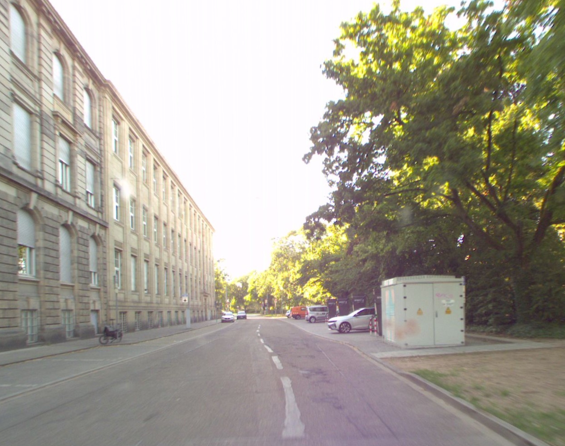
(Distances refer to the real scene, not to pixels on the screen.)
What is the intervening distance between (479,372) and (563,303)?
9465mm

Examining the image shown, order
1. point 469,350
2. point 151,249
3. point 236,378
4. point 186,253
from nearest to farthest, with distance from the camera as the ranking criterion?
point 236,378 → point 469,350 → point 151,249 → point 186,253

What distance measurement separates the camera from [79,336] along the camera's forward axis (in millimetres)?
22792

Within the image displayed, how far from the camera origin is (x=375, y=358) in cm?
1200

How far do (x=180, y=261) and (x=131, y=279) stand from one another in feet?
60.0

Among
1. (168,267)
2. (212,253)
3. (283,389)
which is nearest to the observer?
(283,389)

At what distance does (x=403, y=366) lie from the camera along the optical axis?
1033 cm

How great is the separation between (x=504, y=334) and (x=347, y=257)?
3081cm

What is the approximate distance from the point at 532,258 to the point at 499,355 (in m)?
9.11

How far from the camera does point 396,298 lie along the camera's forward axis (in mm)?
15328

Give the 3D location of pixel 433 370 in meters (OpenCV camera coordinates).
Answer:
(3.24, 3.08, 8.89)

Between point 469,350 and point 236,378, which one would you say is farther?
point 469,350

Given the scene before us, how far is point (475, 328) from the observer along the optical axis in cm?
1938

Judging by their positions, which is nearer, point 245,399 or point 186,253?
point 245,399

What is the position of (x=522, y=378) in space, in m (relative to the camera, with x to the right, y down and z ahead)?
(4.38, 2.77, 7.51)

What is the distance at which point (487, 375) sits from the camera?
807cm

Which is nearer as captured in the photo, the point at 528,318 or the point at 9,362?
the point at 9,362

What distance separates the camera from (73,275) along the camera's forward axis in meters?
23.5

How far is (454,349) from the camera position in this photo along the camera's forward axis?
13.0 metres

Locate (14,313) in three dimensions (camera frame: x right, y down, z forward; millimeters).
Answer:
(-10569, 3586, 17489)

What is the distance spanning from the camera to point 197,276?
60103 millimetres

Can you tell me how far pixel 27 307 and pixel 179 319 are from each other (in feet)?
93.1

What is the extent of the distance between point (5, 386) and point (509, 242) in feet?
65.6
